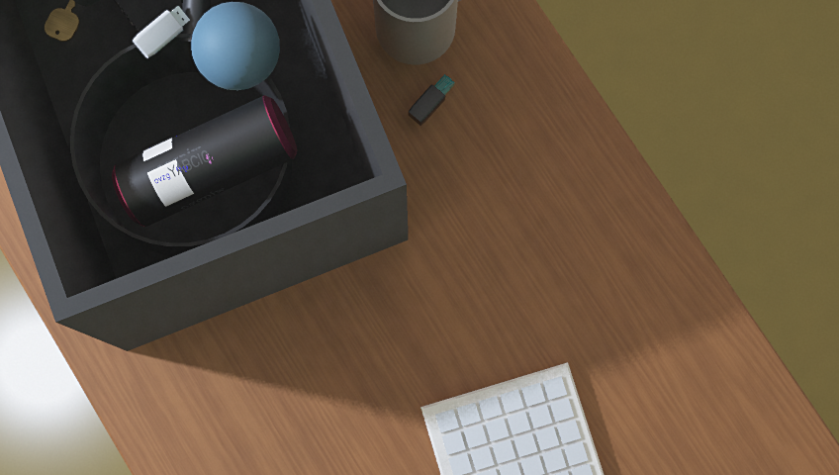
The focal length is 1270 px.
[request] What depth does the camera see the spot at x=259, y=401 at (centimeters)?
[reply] 108
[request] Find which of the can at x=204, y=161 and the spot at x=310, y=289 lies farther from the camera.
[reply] spot at x=310, y=289
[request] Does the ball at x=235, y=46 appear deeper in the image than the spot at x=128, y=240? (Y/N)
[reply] N
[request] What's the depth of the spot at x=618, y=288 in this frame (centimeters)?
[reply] 110
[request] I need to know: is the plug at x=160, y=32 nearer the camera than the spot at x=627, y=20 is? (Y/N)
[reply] Y
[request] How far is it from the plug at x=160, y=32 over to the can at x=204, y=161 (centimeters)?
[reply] 12
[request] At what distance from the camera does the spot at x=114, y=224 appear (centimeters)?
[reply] 98
